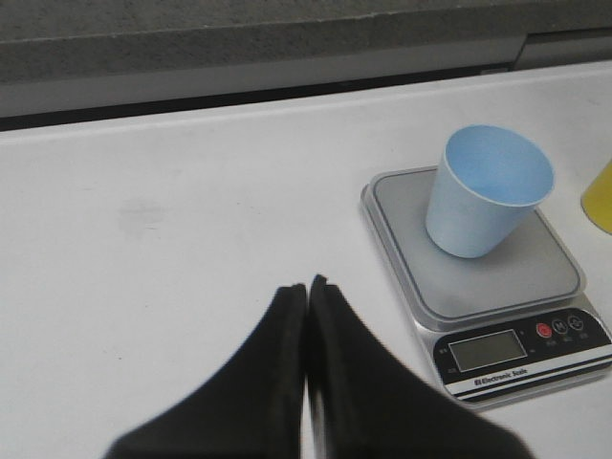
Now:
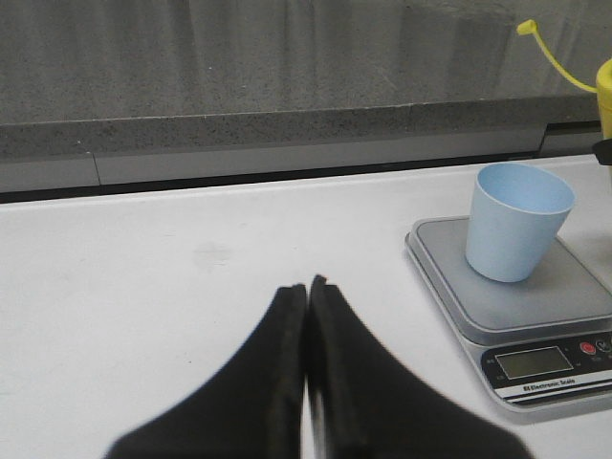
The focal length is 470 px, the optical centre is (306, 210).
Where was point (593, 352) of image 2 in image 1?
[549, 335]
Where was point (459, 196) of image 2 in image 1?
[424, 127]
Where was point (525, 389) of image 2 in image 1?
[476, 383]
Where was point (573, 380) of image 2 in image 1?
[525, 369]
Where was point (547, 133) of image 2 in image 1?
[527, 41]
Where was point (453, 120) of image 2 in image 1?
[425, 32]
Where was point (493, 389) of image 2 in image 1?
[444, 385]
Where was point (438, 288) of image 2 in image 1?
[393, 261]
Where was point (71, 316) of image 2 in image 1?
out of view
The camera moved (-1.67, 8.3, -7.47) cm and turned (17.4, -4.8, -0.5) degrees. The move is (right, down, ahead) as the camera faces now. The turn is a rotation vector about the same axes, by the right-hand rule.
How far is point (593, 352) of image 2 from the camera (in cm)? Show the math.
In image 1: (549, 335)
Lens distortion: small
Corrected for the turn = (549, 335) rotated by (-17.4, 4.8, 0.5) degrees = (641, 523)
Shift in y = 523 - 352 = 171 px
Pixels from centre = 523 - 210 = 313 px
Depth = (focal length * move down - pixels from centre * move ahead) / shift = (470 * 8.3 - 313 * (-7.47)) / 171 = (3901 - (-2338.11)) / 171 = 6239.11 / 171 = 36.5 cm
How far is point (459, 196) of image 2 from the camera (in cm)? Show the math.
In image 1: (424, 127)
Lens distortion: small
Corrected for the turn = (424, 127) rotated by (-17.4, 4.8, 0.5) degrees = (466, 272)
Shift in y = 272 - 196 = 76 px
Pixels from centre = 272 - 210 = 62 px
Depth = (focal length * move down - pixels from centre * move ahead) / shift = (470 * 8.3 - 62 * (-7.47)) / 76 = (3901 - (-463.14)) / 76 = 4364.14 / 76 = 57.4 cm
